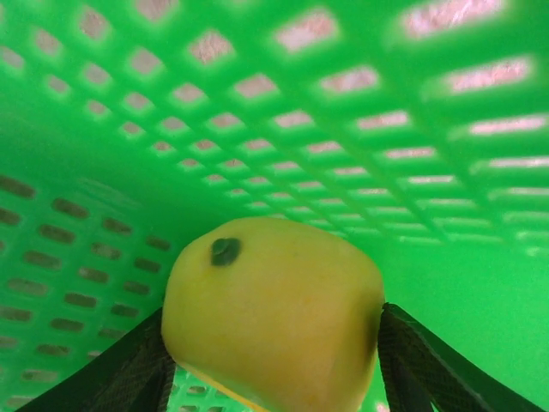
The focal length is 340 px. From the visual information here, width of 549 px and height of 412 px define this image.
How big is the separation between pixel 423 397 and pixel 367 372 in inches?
0.79

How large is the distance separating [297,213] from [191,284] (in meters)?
0.035

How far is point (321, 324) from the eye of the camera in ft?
0.235

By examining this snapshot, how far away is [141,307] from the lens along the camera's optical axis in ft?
0.307

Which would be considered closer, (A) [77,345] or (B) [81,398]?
(B) [81,398]

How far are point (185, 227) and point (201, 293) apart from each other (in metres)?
0.025

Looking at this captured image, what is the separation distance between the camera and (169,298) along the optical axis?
79 mm

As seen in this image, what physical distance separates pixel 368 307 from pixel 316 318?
0.016m

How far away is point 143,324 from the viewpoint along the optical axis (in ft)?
0.258

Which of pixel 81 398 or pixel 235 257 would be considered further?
pixel 235 257

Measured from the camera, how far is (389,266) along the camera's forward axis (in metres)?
0.099

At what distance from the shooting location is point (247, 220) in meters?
0.085

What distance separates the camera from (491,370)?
0.288 ft

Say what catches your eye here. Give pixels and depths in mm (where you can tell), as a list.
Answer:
- yellow fruit (270, 313): 71 mm
- green basket (412, 129)

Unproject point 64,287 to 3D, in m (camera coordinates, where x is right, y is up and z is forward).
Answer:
(-0.051, -0.020, 0.081)

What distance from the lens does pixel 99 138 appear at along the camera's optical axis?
0.079m

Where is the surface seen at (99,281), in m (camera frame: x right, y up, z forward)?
(-0.045, -0.019, 0.086)
